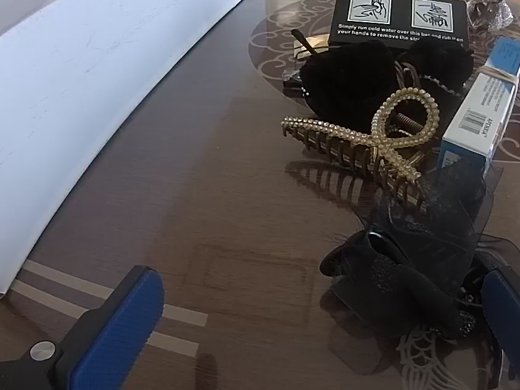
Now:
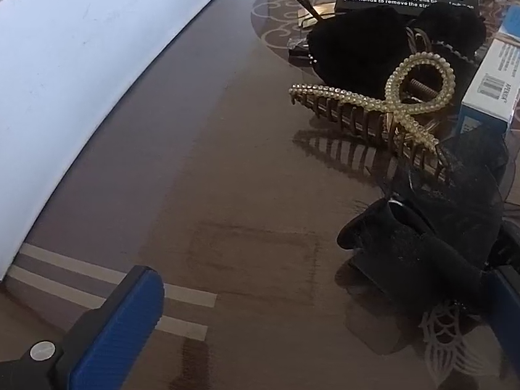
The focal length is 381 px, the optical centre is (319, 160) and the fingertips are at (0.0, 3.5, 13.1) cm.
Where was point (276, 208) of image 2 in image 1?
[266, 235]
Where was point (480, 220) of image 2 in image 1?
[457, 250]
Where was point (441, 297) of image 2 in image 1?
[417, 322]
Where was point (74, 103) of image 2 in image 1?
[77, 129]
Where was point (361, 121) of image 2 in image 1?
[348, 154]
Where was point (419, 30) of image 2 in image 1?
[407, 64]
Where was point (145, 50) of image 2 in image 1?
[146, 78]
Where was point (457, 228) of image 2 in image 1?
[433, 258]
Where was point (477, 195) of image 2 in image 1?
[453, 227]
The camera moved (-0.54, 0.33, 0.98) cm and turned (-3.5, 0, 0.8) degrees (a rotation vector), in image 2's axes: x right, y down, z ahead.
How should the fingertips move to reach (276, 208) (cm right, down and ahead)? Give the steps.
Match in image 1: (266, 235)
Lens distortion: small
Corrected for the turn = (266, 235) rotated by (3.5, 0, -0.8) degrees = (267, 212)
Shift in x = 267 - 276 = -9 px, too small to triangulate
Depth ≈ 16.2 cm
Right of the camera = (x - centre x) · depth / focal length = (276 - 319) · 16.2 / 381 = -1.8 cm
Down from the camera = (y - centre y) · depth / focal length = (208 - 160) · 16.2 / 381 = 2.0 cm
Offset = (right, down, depth) - fingertips = (-1.8, 2.0, 16.2) - (0.0, 3.5, 13.1) = (-1.8, -1.5, 3.1) cm
Between the fingers? no
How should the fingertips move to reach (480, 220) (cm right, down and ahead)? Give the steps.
Match in image 1: (457, 250)
Lens distortion: too large to triangulate
Depth ≈ 11.7 cm
Right of the camera ≈ 5.3 cm
Down from the camera ≈ 2.0 cm
Offset = (right, down, depth) - fingertips = (5.3, 2.0, 11.7) - (0.0, 3.5, 13.1) = (5.3, -1.5, -1.4) cm
Between the fingers? no
